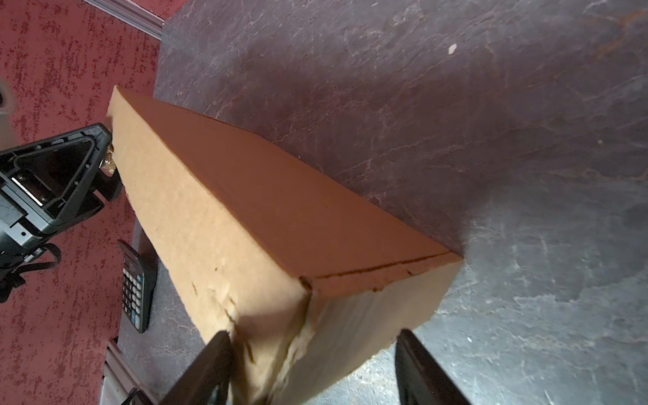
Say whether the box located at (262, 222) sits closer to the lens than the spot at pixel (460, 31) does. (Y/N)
Y.
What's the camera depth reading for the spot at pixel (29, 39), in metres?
0.508 metres.
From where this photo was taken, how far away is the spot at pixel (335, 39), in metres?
0.295 metres.
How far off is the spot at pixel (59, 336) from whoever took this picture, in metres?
0.571 metres.
